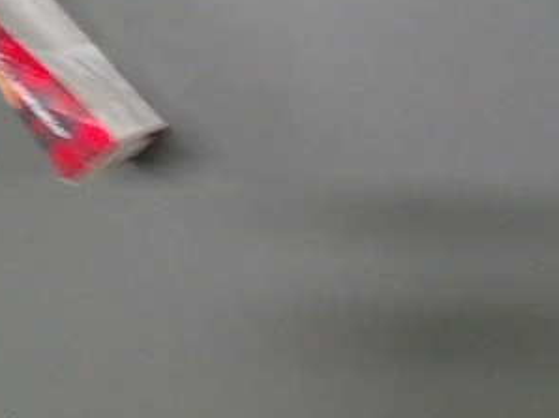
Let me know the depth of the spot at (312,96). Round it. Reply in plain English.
Depth: 20 inches.
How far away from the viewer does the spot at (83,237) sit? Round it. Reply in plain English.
I'd say 22 inches.
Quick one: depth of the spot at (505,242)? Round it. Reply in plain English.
Approximately 20 inches.
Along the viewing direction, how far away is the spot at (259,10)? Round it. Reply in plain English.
The camera is 19 inches from the spot at (259,10).
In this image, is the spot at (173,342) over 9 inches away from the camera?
Yes.
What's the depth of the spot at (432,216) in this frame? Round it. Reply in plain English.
It's 20 inches away.
